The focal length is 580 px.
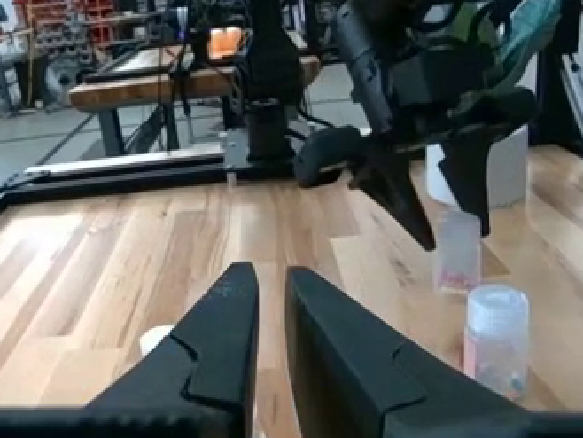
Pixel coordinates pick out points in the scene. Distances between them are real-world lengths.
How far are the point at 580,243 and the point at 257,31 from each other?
0.409 m

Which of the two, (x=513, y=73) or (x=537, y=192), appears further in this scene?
(x=537, y=192)

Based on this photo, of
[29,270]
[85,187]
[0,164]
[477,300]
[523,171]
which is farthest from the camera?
[0,164]

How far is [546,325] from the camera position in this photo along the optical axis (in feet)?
1.377

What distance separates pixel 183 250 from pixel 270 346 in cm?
19.9

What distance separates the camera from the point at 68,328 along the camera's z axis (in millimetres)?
463

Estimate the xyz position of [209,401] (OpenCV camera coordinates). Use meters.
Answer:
(-0.009, 0.019, 0.060)

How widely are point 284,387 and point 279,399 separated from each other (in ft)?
0.040

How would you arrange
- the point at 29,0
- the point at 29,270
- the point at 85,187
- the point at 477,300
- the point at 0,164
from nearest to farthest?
the point at 477,300 < the point at 29,270 < the point at 85,187 < the point at 0,164 < the point at 29,0

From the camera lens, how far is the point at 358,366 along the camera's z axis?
71mm

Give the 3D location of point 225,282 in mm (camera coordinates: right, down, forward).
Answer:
(-11, 11, 98)

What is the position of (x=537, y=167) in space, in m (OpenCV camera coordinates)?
(0.289, -0.062, 0.714)

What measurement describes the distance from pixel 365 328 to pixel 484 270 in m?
0.444

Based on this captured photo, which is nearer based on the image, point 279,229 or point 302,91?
point 279,229

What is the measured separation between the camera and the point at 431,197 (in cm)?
65.8

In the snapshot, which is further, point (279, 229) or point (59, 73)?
point (59, 73)

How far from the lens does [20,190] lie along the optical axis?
78.1cm

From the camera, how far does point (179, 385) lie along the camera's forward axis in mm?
63

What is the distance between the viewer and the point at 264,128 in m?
0.746

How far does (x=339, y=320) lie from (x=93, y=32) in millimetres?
4734

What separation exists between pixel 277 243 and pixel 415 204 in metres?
0.189

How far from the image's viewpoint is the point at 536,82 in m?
0.753

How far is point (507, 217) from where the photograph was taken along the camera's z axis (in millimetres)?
593
